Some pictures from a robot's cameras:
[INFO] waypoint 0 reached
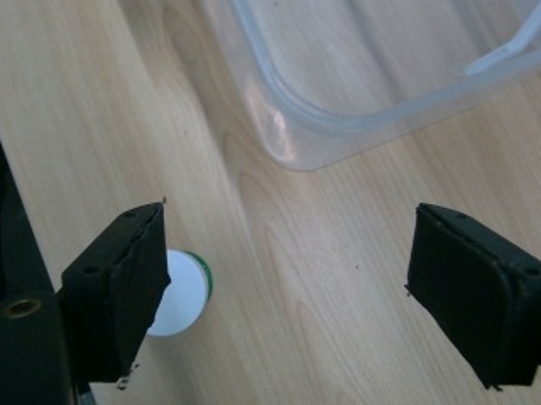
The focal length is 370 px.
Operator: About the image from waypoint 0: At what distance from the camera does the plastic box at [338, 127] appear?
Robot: About 143mm
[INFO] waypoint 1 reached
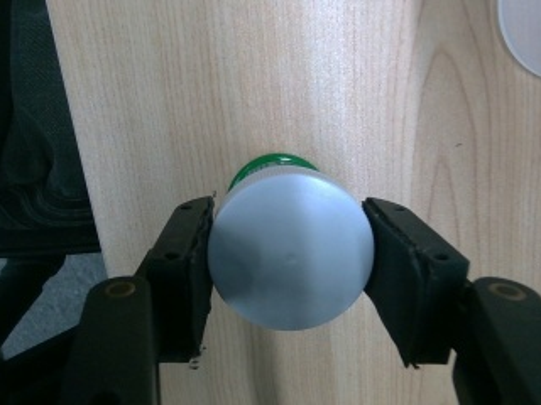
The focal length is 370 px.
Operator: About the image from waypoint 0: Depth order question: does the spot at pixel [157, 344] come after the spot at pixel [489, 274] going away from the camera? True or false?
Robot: True
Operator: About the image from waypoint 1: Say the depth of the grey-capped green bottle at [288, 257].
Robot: About 82mm
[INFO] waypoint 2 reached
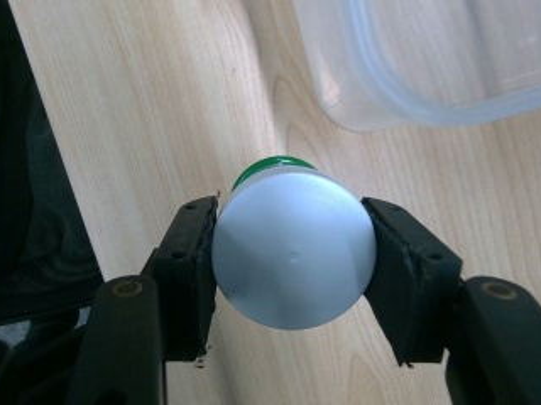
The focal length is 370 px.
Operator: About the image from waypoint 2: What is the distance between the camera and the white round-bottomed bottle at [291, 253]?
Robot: About 84mm
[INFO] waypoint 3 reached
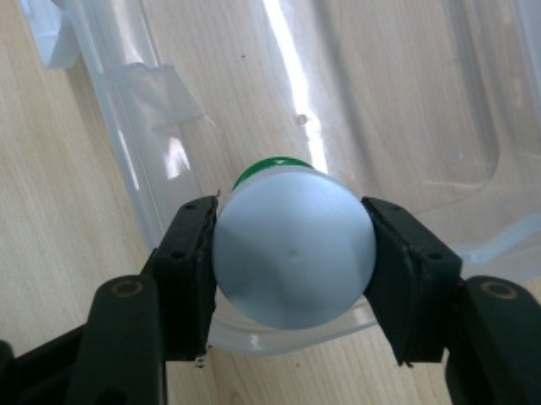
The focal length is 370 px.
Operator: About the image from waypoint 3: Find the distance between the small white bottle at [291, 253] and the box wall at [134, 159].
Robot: About 153mm
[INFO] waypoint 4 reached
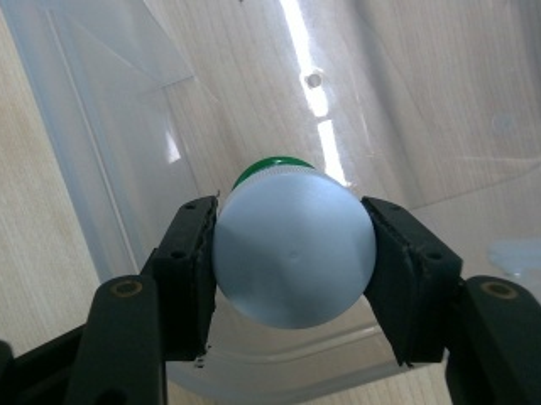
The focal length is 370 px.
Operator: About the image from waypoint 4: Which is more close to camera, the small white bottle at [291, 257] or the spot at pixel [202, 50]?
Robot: The small white bottle at [291, 257]
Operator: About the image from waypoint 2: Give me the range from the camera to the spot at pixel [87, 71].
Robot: About 204mm
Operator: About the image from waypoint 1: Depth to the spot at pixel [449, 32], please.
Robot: About 128mm
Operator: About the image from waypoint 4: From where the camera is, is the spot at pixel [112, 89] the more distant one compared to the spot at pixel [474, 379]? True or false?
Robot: True
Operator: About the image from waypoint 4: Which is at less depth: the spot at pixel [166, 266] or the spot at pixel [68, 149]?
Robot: The spot at pixel [166, 266]
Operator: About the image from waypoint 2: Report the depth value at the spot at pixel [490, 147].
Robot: About 221mm
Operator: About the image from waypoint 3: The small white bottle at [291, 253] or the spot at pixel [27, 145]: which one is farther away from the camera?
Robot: The spot at pixel [27, 145]
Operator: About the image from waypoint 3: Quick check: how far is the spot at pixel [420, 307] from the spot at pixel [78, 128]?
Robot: About 202mm
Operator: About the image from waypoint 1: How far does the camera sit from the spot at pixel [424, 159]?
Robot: About 138mm
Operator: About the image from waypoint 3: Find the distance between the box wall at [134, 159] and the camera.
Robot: About 208mm
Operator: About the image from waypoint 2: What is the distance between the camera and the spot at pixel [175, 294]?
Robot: About 72mm
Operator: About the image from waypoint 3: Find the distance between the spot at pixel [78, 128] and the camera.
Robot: About 205mm
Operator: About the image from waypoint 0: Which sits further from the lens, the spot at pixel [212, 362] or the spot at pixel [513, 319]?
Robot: The spot at pixel [212, 362]
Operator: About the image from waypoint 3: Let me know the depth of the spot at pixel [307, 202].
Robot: About 84mm
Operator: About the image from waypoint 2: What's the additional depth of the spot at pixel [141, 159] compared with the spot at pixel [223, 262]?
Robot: About 126mm
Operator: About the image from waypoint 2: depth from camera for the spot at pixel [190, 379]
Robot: About 226mm
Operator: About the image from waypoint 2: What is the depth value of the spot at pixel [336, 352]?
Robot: About 229mm
